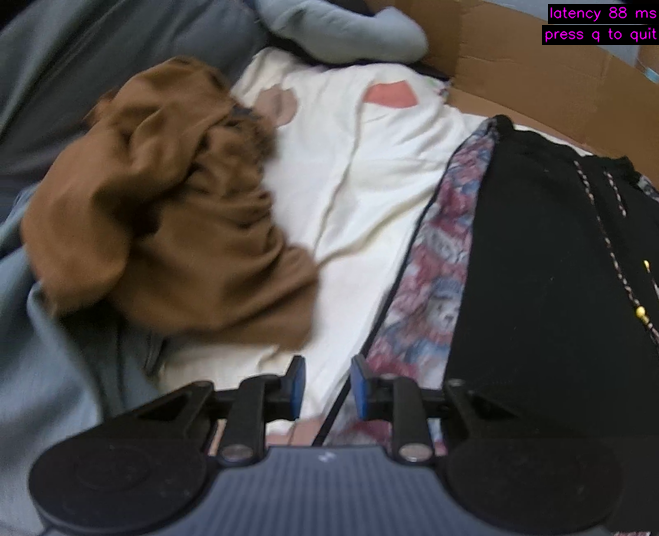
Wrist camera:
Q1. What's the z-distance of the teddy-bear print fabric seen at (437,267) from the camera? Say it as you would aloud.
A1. Two hundred seventeen millimetres

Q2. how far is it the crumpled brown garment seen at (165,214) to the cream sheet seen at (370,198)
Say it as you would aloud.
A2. One hundred ninety-seven millimetres

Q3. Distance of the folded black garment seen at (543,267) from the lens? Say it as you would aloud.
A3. Two hundred twenty-three millimetres

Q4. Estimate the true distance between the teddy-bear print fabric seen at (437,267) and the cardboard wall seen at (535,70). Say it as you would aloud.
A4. Five hundred thirty-two millimetres

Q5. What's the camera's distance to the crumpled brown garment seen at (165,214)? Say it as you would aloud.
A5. One hundred eighty-five millimetres

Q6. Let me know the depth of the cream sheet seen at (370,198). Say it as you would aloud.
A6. Two hundred ninety-seven millimetres

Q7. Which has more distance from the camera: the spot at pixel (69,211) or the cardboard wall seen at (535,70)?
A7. The cardboard wall seen at (535,70)

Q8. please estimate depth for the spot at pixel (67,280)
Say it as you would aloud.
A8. One hundred twenty-four millimetres

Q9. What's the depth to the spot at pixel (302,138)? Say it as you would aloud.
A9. Three hundred thirty-six millimetres

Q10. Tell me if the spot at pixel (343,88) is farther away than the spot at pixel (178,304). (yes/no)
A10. Yes

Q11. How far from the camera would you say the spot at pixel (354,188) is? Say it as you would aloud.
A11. Three hundred five millimetres

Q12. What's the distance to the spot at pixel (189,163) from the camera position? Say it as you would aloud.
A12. Two hundred six millimetres

